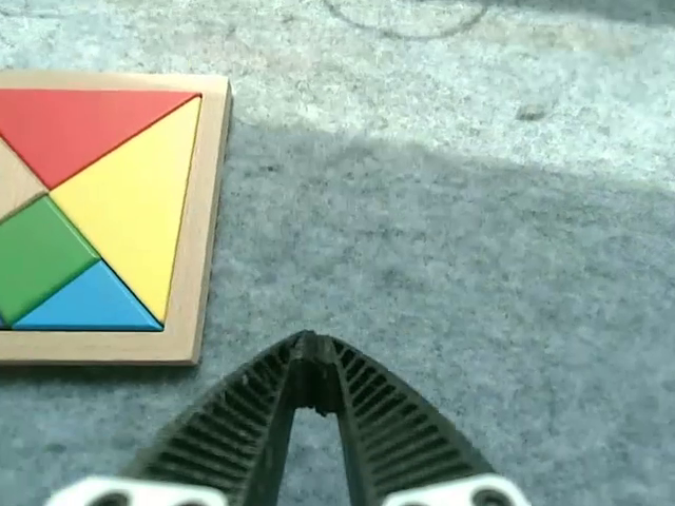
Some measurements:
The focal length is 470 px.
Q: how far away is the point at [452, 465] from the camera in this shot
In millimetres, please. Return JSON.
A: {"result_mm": 83}
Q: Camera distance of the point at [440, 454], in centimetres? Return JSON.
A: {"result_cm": 8.5}
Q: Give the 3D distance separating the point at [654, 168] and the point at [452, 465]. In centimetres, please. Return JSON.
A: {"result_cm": 17.9}
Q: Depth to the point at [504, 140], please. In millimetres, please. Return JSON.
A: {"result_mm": 204}
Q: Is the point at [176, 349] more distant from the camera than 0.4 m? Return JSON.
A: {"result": false}
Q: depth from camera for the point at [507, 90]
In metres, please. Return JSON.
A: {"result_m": 0.217}
